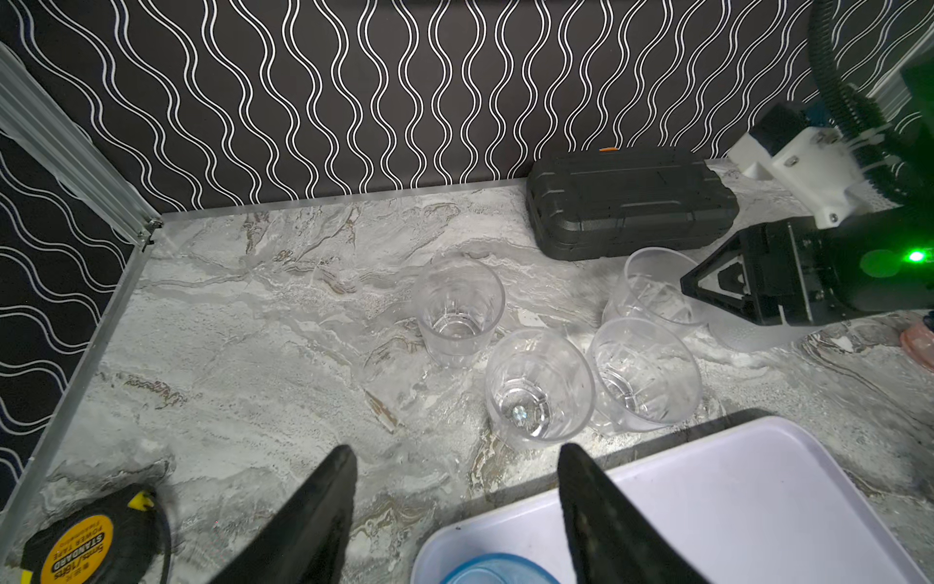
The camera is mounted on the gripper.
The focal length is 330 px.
<question>How far does the hand have to reach forward to get level with the tape measure, in m? Round it.</question>
<answer>0.06</answer>
<question>Is the black case located at 608,203 positioned less than 0.2 m from the arm's fingertips? Write 1 for yes and 0 for no.</question>
<answer>0</answer>
<question>Could you work out how far sideways the hand has to go to line up with the tape measure, in m? Round it. Positive means right.</question>
<answer>-0.25</answer>
